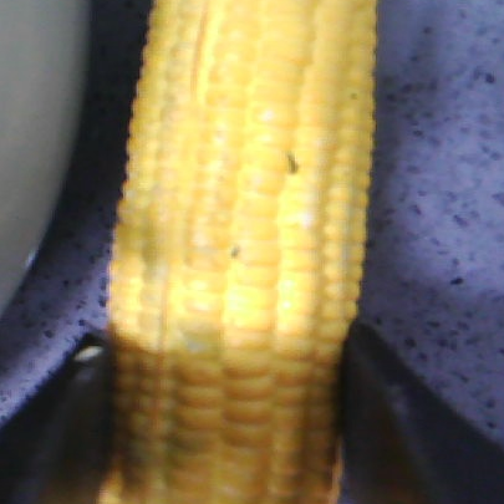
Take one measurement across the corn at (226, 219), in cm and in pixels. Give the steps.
Actual size ~ 4.3 cm
Edge pixels: (118, 210), (365, 231)
Size in pixels = sqrt((365 - 118)**2 + (231 - 210)**2) = 248 px
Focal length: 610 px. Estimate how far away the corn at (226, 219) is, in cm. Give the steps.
Distance = focal length * actual size / size in pixels = 610 * 4.3 / 248 = 10.6 cm
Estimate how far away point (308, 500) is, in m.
0.097
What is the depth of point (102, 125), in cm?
15.8
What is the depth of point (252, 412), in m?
0.095
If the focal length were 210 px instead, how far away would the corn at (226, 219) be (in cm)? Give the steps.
Distance = focal length * actual size / size in pixels = 210 * 4.3 / 248 = 3.6 cm
